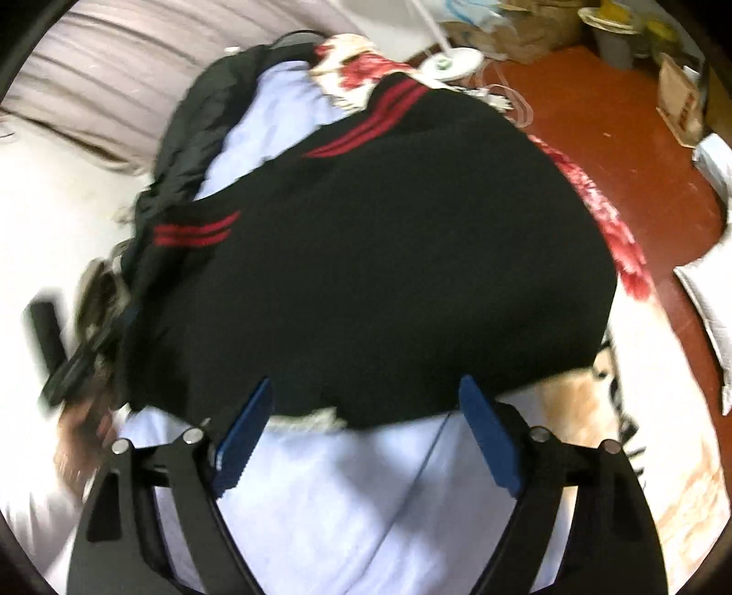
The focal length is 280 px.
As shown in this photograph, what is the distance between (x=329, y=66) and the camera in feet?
2.012

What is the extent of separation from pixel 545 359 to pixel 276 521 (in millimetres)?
218

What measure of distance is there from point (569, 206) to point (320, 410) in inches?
6.75

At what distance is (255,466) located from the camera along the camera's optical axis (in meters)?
0.187

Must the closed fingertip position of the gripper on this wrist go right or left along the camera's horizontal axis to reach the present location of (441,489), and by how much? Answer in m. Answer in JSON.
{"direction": "right", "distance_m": 0.041}

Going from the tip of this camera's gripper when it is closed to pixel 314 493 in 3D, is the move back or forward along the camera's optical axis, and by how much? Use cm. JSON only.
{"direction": "forward", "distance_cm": 2.7}

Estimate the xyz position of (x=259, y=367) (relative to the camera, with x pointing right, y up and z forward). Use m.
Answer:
(-0.068, -0.040, 0.167)

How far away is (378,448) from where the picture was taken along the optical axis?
0.151 meters

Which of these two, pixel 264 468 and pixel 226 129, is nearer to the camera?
pixel 264 468

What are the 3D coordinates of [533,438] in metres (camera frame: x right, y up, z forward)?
(0.049, -0.039, 0.064)

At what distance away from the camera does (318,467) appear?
16.3cm

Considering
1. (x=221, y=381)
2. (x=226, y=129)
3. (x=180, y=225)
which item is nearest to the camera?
(x=221, y=381)

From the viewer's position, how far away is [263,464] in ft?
0.603

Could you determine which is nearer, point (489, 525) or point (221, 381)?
point (489, 525)

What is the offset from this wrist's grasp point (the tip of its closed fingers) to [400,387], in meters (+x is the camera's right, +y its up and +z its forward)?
(0.016, -0.004, 0.001)

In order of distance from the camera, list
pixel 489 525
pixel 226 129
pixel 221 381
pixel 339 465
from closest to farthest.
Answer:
pixel 489 525 < pixel 339 465 < pixel 221 381 < pixel 226 129

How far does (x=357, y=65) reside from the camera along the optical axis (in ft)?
1.634

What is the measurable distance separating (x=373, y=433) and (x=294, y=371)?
0.060 m

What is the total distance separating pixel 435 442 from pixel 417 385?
0.044 m

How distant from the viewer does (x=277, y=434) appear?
189mm

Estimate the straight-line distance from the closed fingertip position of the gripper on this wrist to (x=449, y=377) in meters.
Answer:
0.038

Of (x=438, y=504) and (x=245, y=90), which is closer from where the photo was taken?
(x=438, y=504)

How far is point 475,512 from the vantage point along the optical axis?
0.376ft

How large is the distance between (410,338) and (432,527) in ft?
0.372

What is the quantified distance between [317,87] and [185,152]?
43.7 centimetres

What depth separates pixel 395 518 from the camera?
0.426 ft

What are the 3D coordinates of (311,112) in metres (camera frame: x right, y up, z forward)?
(-0.091, 0.321, 0.382)
